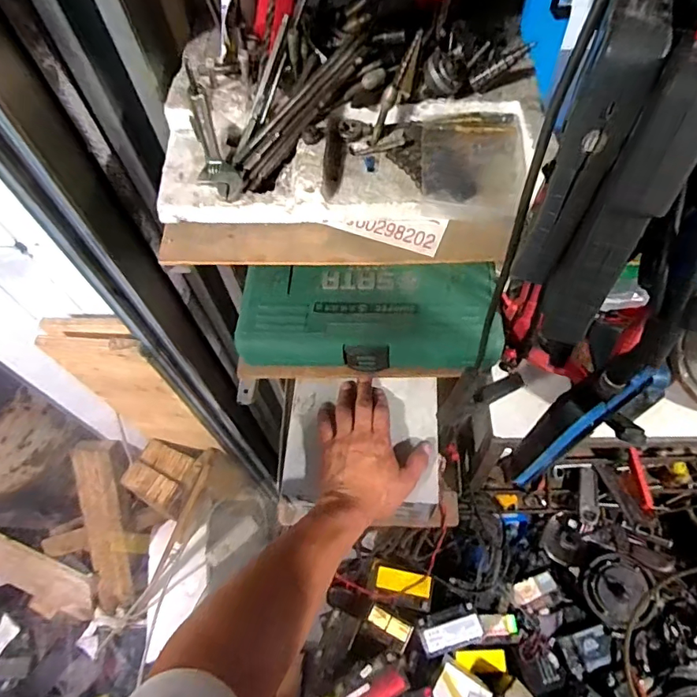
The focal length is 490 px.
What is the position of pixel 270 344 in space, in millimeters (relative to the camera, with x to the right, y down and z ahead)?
(-87, -4, 547)

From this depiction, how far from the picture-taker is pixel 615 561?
1.269m

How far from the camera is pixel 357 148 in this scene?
374 millimetres

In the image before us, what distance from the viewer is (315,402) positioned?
0.703 metres

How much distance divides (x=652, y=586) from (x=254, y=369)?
3.871ft

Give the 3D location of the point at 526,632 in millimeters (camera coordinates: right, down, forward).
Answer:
(453, 724, 1261)

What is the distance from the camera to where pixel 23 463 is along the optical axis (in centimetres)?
112.0

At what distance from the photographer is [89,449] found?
1.181 metres

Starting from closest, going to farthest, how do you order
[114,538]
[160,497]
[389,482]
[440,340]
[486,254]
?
[486,254] < [440,340] < [389,482] < [160,497] < [114,538]

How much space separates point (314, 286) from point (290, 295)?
29mm

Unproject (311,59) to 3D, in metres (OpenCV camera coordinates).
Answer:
(-0.027, -0.217, 0.371)

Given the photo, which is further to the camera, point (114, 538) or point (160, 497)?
point (114, 538)

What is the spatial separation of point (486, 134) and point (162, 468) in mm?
868

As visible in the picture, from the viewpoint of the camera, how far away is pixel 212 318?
721 mm

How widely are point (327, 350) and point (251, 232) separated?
8.30 inches

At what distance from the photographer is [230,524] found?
134.1 centimetres

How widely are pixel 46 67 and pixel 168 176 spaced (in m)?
0.150

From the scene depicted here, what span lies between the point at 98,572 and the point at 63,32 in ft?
4.326

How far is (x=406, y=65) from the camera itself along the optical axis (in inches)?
14.17

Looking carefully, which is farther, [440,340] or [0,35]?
[440,340]

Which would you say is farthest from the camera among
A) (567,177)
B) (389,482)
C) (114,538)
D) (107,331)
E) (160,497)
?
(114,538)

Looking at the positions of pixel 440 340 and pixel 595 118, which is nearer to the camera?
pixel 595 118

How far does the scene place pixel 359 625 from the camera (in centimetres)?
119.3
